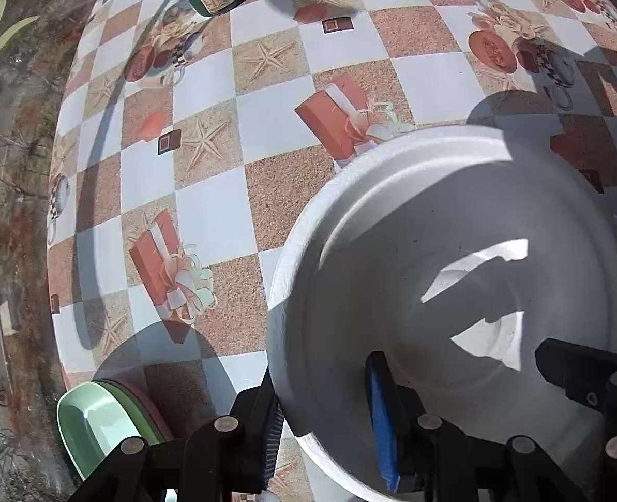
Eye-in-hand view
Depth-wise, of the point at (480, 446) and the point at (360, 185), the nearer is the point at (480, 446).
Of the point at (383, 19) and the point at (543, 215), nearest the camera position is the point at (543, 215).
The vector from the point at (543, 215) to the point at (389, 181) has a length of 65 mm.
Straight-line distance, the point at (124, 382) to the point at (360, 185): 233 mm.
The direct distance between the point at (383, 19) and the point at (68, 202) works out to 347 mm.
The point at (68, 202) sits 261 mm from the camera.
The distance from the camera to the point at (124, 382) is 211 mm.
